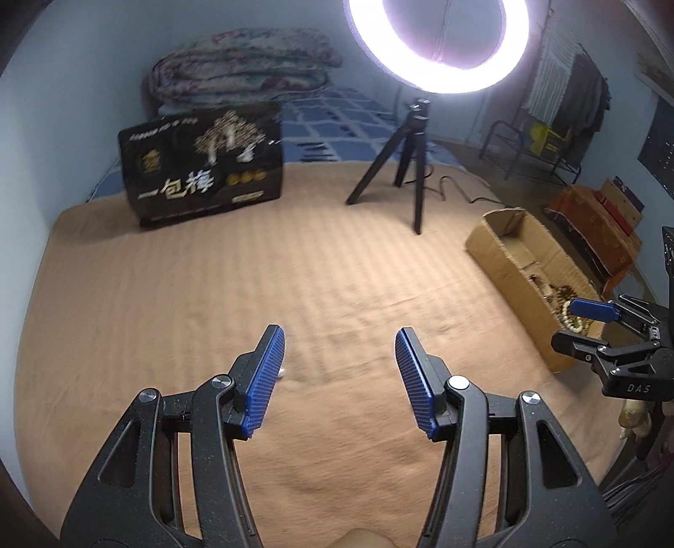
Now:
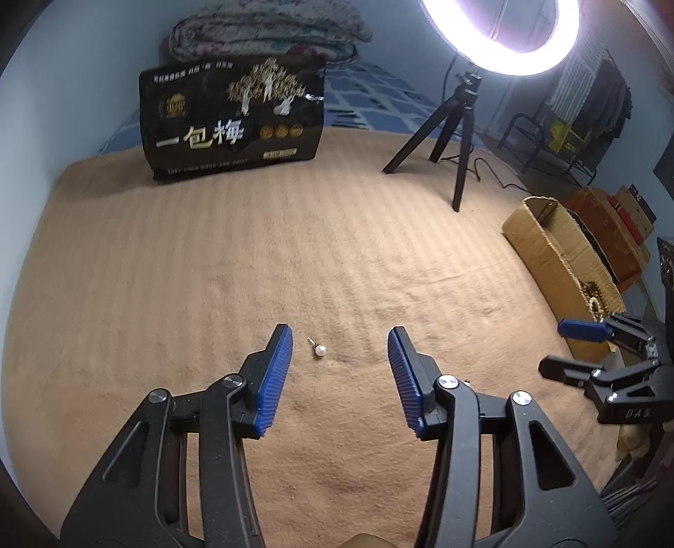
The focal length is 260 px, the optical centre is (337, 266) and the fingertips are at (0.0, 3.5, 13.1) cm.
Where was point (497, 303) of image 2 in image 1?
[455, 320]
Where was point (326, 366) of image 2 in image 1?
[285, 385]
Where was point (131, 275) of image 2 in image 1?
[124, 312]
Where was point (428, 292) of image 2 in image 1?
[381, 316]
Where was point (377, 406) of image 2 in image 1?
[330, 419]
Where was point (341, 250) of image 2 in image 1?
[299, 284]
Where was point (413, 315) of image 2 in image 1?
[365, 339]
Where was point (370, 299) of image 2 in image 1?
[324, 326]
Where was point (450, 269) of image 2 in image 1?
[405, 293]
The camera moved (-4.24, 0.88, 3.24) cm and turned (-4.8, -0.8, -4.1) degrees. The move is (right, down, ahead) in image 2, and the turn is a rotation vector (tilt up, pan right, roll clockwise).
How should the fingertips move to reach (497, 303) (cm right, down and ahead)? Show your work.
Match in image 1: (455, 320)
Lens distortion: too large to triangulate
Depth by eye ≈ 25.5 cm
Right of the camera ≈ 18.3 cm
Down from the camera ≈ 4.3 cm
From the fingertips = (right, down, depth) − fingertips = (18.3, 4.3, 25.5) − (0.0, 3.5, 13.1) = (18.3, 0.8, 12.4) cm
Between the fingers? no
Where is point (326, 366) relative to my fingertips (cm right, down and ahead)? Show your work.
Match in image 1: (285, 385)
Lens distortion: too large to triangulate
Depth by eye ≈ 18.9 cm
Right of the camera ≈ -0.9 cm
Down from the camera ≈ 7.7 cm
From the fingertips = (right, down, depth) − fingertips = (-0.9, 7.7, 18.9) − (0.0, 3.5, 13.1) = (-0.9, 4.2, 5.8) cm
Between the fingers? no
